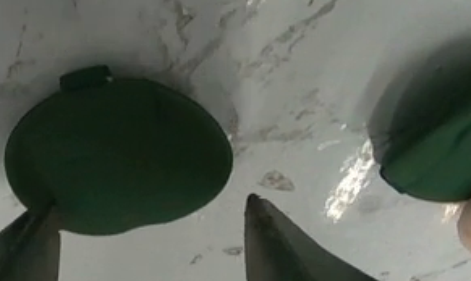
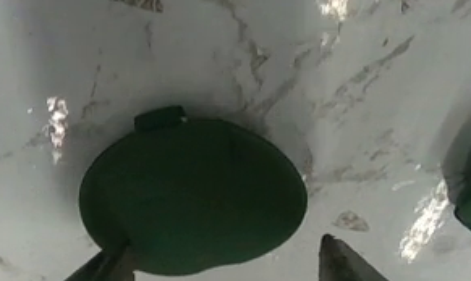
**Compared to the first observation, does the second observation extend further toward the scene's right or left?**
Left

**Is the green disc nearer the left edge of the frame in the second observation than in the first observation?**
No

